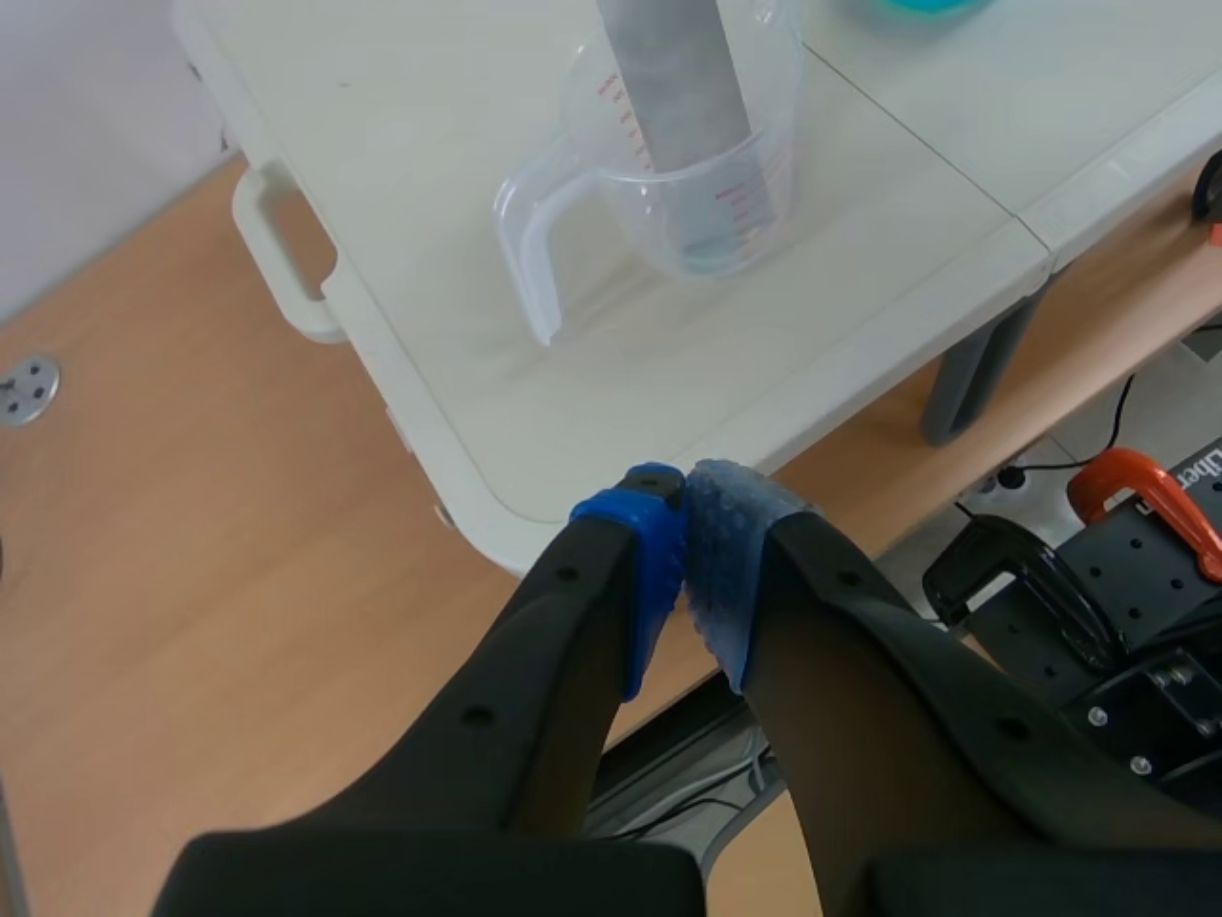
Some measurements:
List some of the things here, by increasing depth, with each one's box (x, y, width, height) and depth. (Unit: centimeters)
1. clear plastic measuring cup: [495, 0, 309, 344]; 28.9 cm
2. orange handled clamp: [1067, 447, 155, 136]; 45.6 cm

